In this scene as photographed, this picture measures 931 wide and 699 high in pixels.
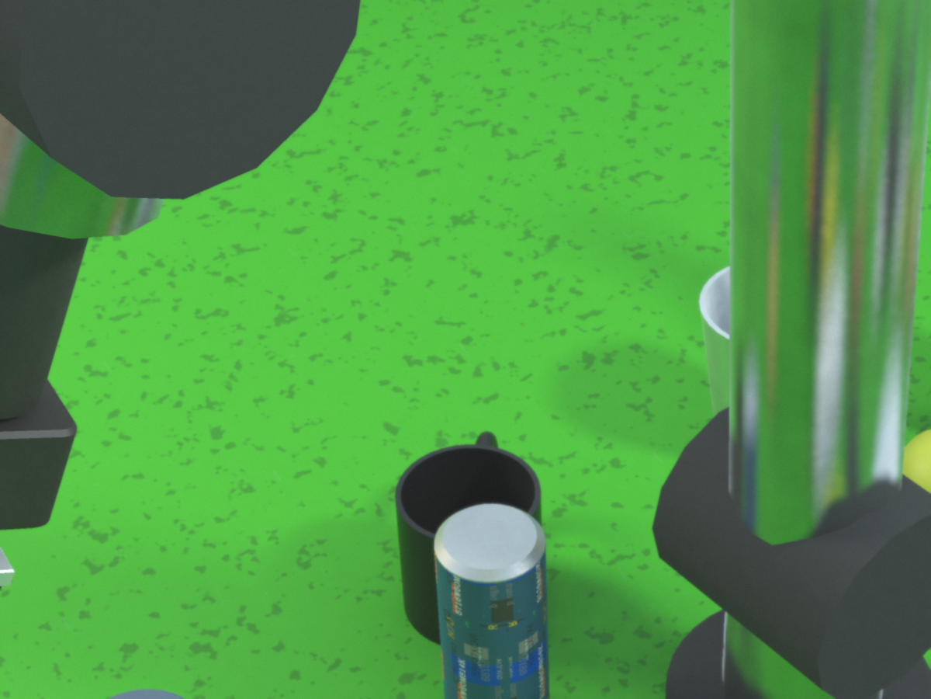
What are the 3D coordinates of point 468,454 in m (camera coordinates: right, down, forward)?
(0.002, 0.056, 1.185)

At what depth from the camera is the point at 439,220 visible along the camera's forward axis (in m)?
1.48

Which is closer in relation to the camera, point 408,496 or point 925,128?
point 925,128

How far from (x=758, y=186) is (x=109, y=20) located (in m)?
0.39

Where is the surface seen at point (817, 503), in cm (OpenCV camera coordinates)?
(15.4, 6.7, 96.7)

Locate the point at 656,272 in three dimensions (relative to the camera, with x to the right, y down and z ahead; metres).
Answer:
(0.123, -0.049, 1.427)

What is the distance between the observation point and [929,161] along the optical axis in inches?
59.59

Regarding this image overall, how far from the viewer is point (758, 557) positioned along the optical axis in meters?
1.00

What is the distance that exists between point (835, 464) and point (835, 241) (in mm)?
122

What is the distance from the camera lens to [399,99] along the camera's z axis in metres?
1.60

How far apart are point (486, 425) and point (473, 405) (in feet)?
0.07

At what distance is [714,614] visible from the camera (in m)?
1.14

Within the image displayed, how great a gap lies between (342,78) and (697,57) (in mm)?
263

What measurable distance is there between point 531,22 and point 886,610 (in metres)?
0.79

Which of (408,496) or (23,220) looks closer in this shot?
(23,220)

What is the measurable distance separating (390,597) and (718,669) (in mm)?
196

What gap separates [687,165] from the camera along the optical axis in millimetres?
1521

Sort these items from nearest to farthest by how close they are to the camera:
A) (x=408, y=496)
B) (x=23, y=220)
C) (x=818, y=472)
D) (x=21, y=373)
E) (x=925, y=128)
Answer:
1. (x=23, y=220)
2. (x=21, y=373)
3. (x=925, y=128)
4. (x=818, y=472)
5. (x=408, y=496)

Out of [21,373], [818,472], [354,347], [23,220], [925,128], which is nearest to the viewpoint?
[23,220]

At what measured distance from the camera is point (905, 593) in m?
1.00

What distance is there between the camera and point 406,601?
1.18m

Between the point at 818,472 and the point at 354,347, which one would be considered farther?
the point at 354,347

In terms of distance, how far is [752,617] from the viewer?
101.2 centimetres
